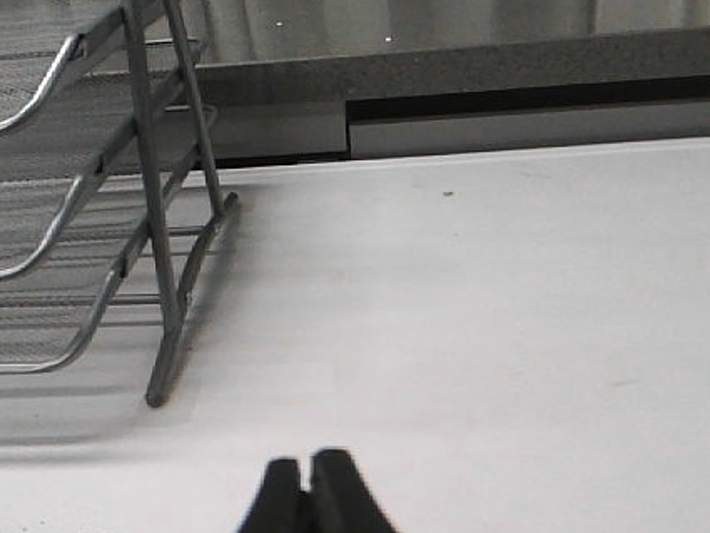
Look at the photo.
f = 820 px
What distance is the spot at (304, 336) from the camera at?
0.489 meters
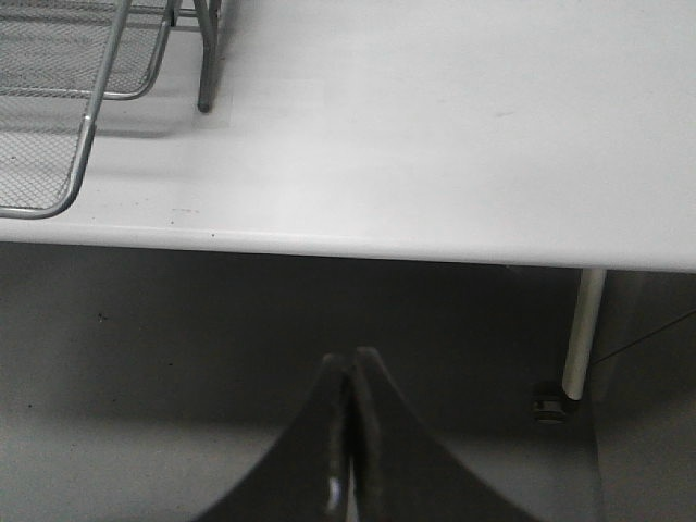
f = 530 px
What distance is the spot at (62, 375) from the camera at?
1.095 meters
